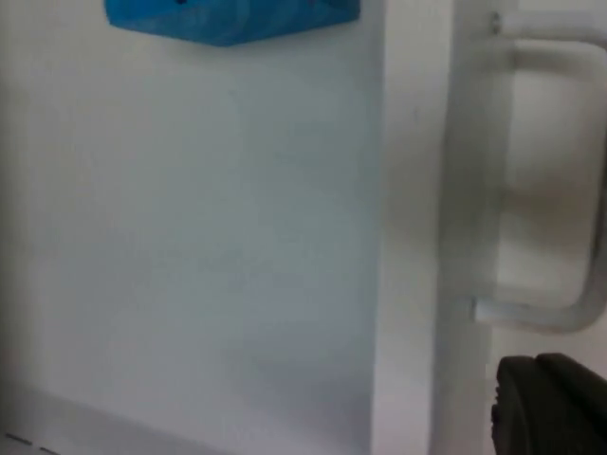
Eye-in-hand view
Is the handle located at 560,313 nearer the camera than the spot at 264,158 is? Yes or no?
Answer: yes
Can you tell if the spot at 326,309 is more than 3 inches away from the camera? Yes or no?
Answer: yes
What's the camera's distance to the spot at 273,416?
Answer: 8 inches
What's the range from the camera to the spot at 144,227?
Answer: 9 inches
